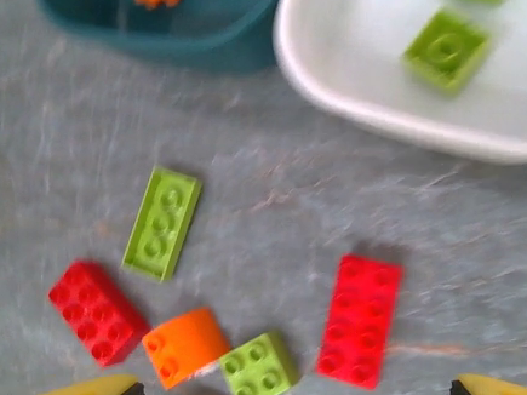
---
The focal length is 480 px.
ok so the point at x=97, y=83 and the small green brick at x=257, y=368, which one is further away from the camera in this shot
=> point at x=97, y=83
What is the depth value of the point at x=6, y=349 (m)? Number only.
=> 0.337
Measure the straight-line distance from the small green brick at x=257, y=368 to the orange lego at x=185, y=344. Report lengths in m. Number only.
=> 0.042
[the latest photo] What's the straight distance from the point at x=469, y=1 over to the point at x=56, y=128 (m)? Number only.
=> 0.286
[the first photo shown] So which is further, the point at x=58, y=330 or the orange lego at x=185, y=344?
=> point at x=58, y=330
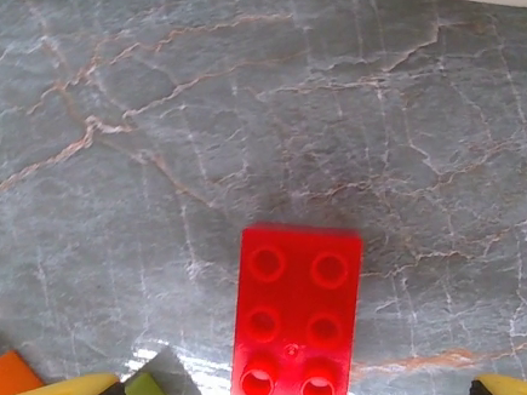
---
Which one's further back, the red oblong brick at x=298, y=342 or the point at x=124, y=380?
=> point at x=124, y=380
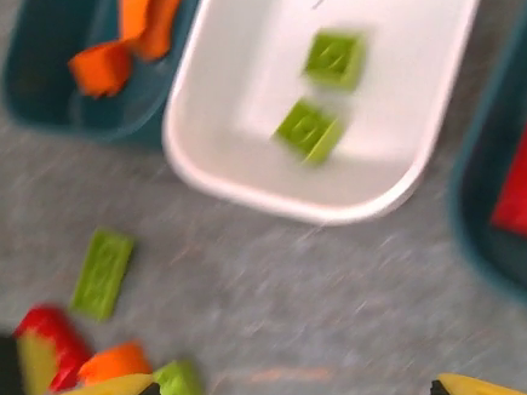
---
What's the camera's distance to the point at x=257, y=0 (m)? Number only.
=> 0.342
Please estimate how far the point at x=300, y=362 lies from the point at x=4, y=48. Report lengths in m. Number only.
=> 0.423
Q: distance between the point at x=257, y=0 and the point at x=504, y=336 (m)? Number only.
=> 0.273
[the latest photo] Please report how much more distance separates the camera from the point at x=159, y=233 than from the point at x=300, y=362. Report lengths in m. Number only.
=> 0.067
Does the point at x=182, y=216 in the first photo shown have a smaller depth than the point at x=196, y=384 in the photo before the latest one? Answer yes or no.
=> no
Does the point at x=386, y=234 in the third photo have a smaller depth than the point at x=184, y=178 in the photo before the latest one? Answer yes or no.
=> no
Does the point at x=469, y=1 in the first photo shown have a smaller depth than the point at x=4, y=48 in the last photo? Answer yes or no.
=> yes
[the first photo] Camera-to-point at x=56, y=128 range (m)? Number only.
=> 0.353
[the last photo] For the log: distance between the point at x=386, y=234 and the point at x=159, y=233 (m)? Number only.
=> 0.171
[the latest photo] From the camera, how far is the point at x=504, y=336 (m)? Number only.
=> 0.251
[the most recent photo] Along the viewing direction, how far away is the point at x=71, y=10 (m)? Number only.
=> 0.415
